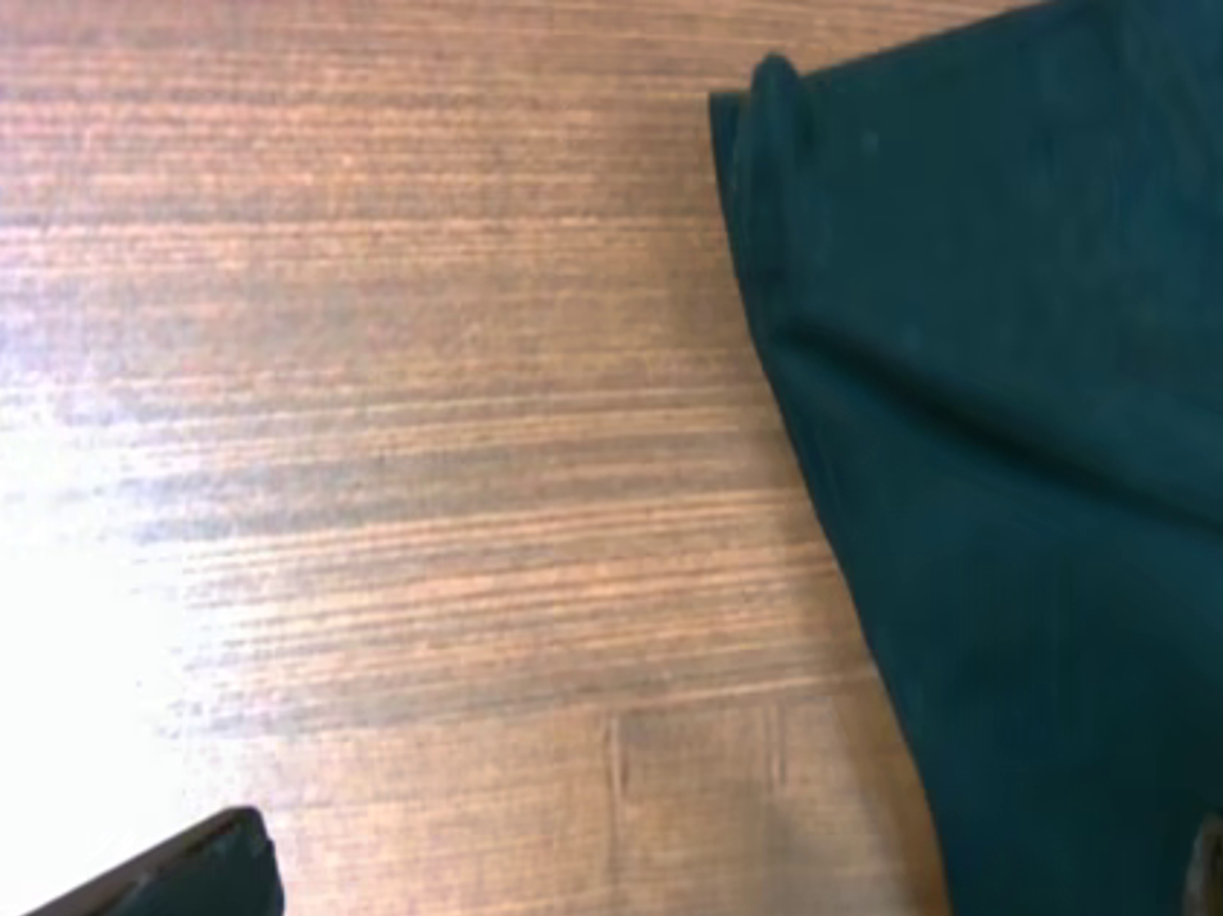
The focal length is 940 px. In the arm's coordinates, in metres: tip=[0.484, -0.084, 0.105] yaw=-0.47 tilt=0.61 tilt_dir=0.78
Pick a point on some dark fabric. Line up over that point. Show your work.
Dark fabric: pixel (1198, 262)
Spot straight below the gripper: (624, 738)
Error right in the picture ≈ 0.149 m
Error up in the picture ≈ 0.122 m
Picture right, in the arm's axes = (cos(yaw), sin(yaw)) = (cos(-0.47), sin(-0.47)) = (0.892, -0.453)
Picture up, in the arm's axes = (-sin(yaw), cos(yaw)) = (0.453, 0.892)
Move = error right × picture right + error up × picture up = 0.149 × (0.892, -0.453) + 0.122 × (0.453, 0.892) = (0.188, 0.041) m
Goal = tip + move = (0.484, -0.084) + (0.188, 0.041) = (0.672, -0.043) m
Distance to move = √(0.188² + 0.041²) = 0.192 m
Lined up to begin with (within 0.02 m)? 0.192 ≥ 0.02, so no
